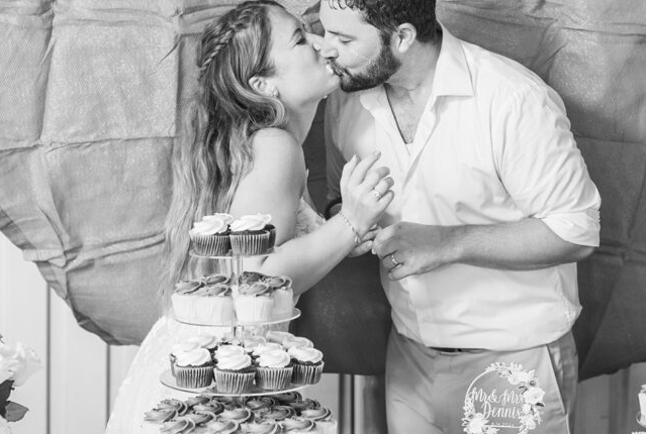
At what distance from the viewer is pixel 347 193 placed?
2238mm

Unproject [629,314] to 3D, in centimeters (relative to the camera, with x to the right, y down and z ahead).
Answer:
(80, 25, 287)

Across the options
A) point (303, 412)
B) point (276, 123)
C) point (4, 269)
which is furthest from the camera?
point (4, 269)

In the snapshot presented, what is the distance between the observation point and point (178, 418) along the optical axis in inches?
72.6

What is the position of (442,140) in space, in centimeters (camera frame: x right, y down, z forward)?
(27, -17, 251)

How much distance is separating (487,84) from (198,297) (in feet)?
3.11

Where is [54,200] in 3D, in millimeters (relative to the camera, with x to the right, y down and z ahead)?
(-623, -39, 2611)

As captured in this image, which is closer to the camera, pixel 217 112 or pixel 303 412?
pixel 303 412

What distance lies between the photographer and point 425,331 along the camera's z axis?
2.59m

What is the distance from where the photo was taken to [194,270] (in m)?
2.37

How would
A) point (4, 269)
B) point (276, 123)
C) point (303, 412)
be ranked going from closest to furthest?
1. point (303, 412)
2. point (276, 123)
3. point (4, 269)

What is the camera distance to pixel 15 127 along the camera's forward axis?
2.58 metres

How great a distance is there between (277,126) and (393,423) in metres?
0.83

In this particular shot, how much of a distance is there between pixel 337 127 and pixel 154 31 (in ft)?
1.58

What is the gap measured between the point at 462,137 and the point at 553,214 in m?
0.27

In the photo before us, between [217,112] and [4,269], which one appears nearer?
[217,112]

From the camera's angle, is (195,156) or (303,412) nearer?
(303,412)

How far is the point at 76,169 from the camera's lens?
8.57 ft

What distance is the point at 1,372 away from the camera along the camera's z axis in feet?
5.78

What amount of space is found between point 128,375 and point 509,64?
1.10 metres

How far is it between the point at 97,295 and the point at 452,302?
0.84 m

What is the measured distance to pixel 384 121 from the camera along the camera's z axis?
257 cm

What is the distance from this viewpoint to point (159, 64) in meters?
2.61
